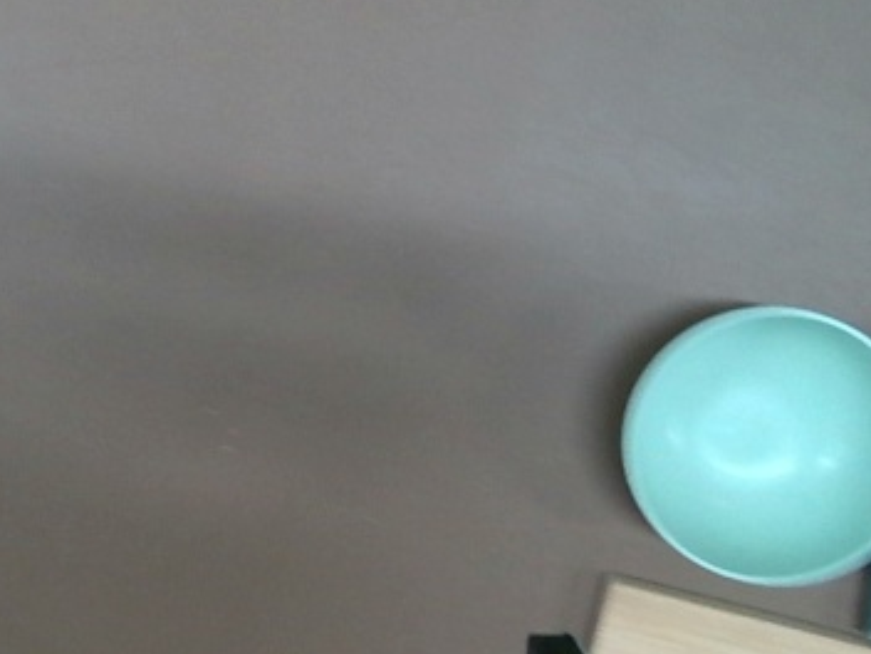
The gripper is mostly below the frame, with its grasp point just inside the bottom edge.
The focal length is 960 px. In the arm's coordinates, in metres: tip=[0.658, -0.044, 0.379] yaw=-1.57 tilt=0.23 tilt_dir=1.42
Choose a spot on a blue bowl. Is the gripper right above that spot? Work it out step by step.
Blue bowl: pixel (778, 442)
Spot straight below the gripper: (439, 355)
Error right in the picture ≈ 0.174 m
Error up in the picture ≈ -0.040 m
Picture right, in the arm's axes = (cos(yaw), sin(yaw)) = (cos(-1.57), sin(-1.57)) = (0.001, -1.000)
Picture up, in the arm's axes = (-sin(yaw), cos(yaw)) = (1.000, 0.001)
Move = error right × picture right + error up × picture up = 0.174 × (0.001, -1.000) + (-0.040) × (1.000, 0.001) = (-0.040, -0.174) m
Target = tip + move = (0.658, -0.044) + (-0.040, -0.174) = (0.618, -0.218) m
Distance to move = √((-0.040)² + (-0.174)²) = 0.179 m
Lined up (within 0.02 m)? 0.179 ≥ 0.02, so no
